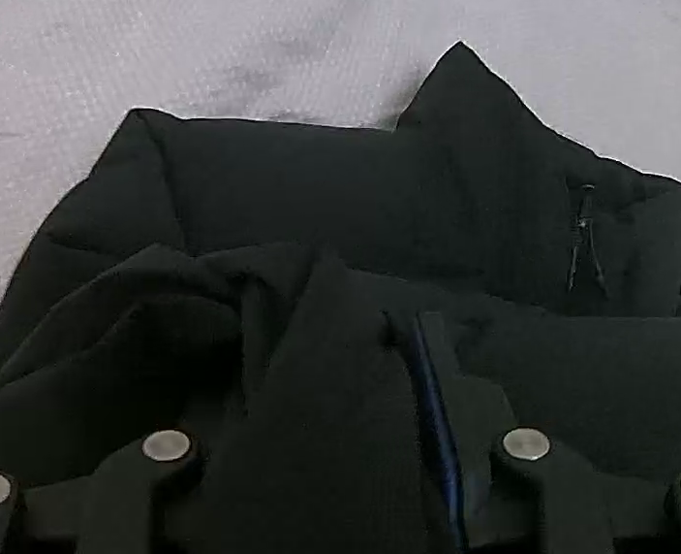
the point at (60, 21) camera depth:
0.24 meters.
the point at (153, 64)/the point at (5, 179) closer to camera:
The point at (5, 179).
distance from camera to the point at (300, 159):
0.24 meters.
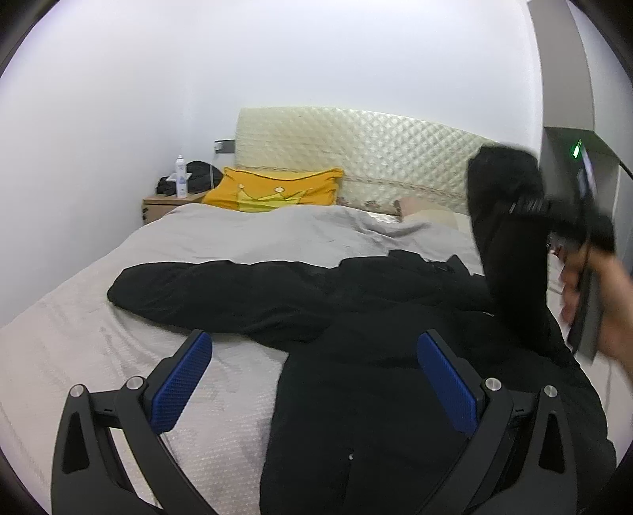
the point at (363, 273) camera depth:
0.46 meters.
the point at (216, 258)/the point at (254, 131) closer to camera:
The point at (216, 258).
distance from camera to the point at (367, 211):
1.17 meters.
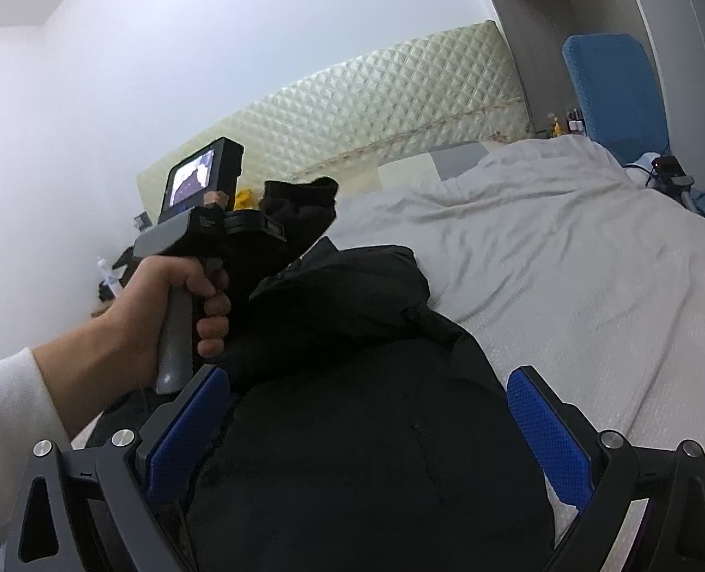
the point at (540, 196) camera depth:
0.56 meters.
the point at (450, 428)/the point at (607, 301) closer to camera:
The point at (450, 428).
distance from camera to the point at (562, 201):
0.52 meters.
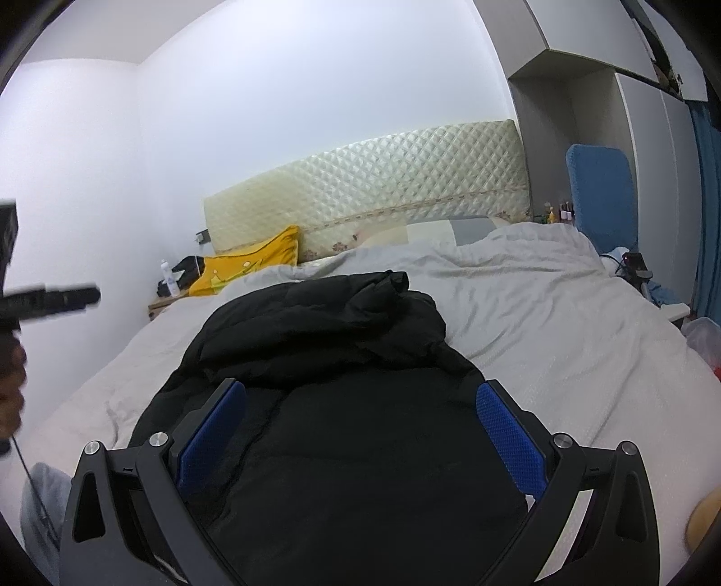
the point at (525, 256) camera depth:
0.65 meters.
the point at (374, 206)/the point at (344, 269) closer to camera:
The point at (344, 269).
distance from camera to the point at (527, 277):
0.57 meters.
